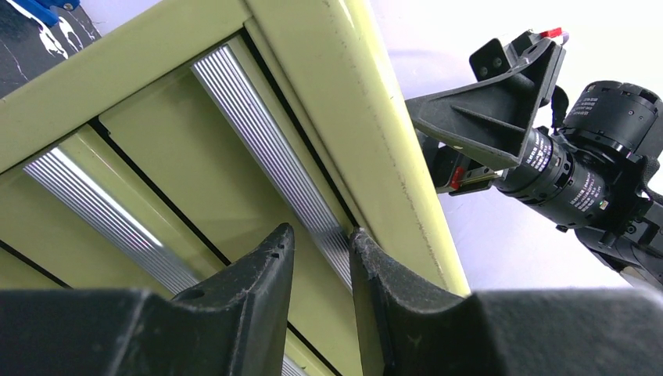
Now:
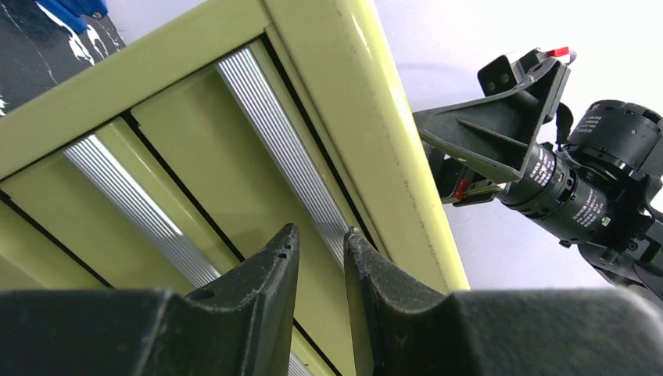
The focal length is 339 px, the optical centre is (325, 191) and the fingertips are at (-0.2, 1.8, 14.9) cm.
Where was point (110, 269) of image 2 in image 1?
[82, 280]
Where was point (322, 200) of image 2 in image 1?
[311, 200]
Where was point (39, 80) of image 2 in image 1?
[6, 75]
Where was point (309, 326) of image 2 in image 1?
[304, 328]
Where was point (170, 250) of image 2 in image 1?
[148, 262]
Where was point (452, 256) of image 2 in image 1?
[450, 255]
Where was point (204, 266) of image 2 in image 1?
[187, 276]
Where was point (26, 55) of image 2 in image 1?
out of view
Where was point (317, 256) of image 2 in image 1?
[311, 259]
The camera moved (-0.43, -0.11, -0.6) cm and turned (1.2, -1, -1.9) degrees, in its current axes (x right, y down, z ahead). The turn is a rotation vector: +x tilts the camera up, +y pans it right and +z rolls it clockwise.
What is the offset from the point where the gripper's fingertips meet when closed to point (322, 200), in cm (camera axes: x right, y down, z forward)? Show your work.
In image 1: (311, 200)
Lens distortion: small
Corrected for the turn = (311, 200) rotated by (-1.2, 1, 1.9) degrees = (317, 207)
Shift in y = 207 − 200 = 7 px, too small to triangulate
Depth ≈ 13.4 cm
Right of the camera = (x − centre x) × depth ÷ focal length = (322 − 325) × 13.4 ÷ 339 = -0.1 cm
Down from the camera = (y − centre y) × depth ÷ focal length = (200 − 191) × 13.4 ÷ 339 = 0.4 cm
Offset = (right, down, depth) − fingertips = (-0.1, 0.4, 13.4) − (-0.2, 1.8, 14.9) = (0.1, -1.4, -1.5) cm
Between the fingers? no
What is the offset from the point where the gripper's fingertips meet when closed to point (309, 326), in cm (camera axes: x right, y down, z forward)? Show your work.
In image 1: (304, 328)
Lens distortion: small
Corrected for the turn = (304, 328) rotated by (-1.2, 1, 1.9) degrees = (305, 335)
Shift in y = 335 − 326 = 9 px, too small to triangulate
Depth ≈ 17.6 cm
Right of the camera = (x − centre x) × depth ÷ focal length = (309 − 325) × 17.6 ÷ 339 = -0.8 cm
Down from the camera = (y − centre y) × depth ÷ focal length = (326 − 191) × 17.6 ÷ 339 = 7.0 cm
Offset = (right, down, depth) − fingertips = (-0.8, 7.0, 17.6) − (-0.2, 1.8, 14.9) = (-0.6, 5.2, 2.7) cm
Between the fingers? no
